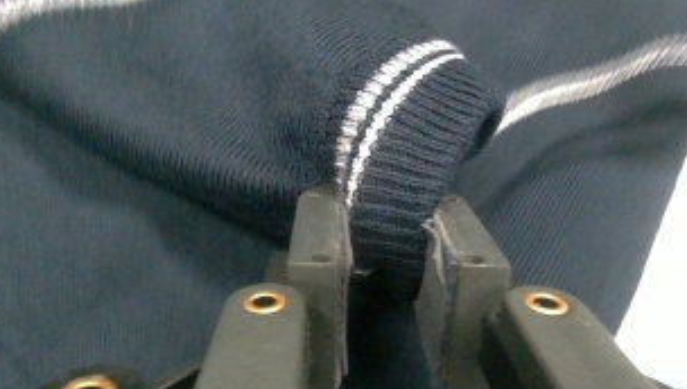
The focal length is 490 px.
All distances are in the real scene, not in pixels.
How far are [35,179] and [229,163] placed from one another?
0.229ft

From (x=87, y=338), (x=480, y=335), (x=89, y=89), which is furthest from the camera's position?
(x=89, y=89)

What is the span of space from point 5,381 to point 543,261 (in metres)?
0.132

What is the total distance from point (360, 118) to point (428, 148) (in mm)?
15

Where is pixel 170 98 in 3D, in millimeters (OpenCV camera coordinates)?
(-53, -29, 151)

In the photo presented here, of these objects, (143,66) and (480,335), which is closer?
(480,335)

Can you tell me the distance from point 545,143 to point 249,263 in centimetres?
9.4

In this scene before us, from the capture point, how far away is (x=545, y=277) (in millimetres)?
119

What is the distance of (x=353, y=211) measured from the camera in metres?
0.098

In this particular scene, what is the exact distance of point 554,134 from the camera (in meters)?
0.151

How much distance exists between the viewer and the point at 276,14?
15.4cm

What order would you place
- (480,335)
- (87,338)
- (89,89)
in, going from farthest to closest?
(89,89) → (87,338) → (480,335)

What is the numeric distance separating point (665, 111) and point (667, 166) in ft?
0.059

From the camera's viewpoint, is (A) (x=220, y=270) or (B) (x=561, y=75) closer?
(A) (x=220, y=270)

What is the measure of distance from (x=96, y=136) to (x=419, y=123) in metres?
0.102

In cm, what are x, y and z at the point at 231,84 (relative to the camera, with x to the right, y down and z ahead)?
(-3.3, -3.3, 14.8)

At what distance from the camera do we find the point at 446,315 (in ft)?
0.259

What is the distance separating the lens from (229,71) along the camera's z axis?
153 millimetres

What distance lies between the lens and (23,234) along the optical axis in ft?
0.447

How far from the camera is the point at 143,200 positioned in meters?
0.145

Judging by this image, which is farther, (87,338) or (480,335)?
(87,338)

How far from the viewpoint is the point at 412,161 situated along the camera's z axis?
9.7 cm

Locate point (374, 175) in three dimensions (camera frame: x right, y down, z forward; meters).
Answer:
(0.006, -0.004, 0.097)
